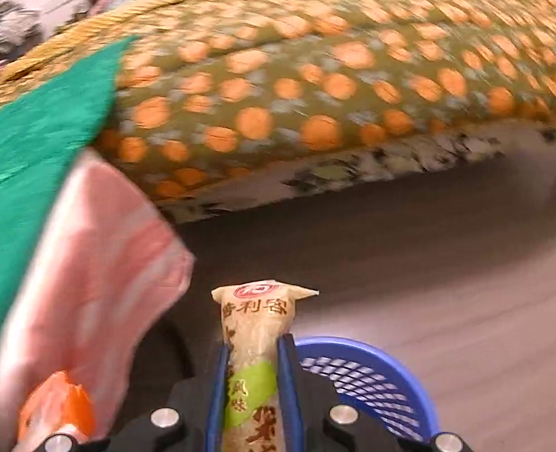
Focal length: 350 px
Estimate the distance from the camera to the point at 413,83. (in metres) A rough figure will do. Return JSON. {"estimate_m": 0.43}
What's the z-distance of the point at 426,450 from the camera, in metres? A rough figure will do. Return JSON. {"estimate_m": 0.06}
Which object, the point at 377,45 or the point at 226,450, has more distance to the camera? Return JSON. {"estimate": "point at 377,45"}
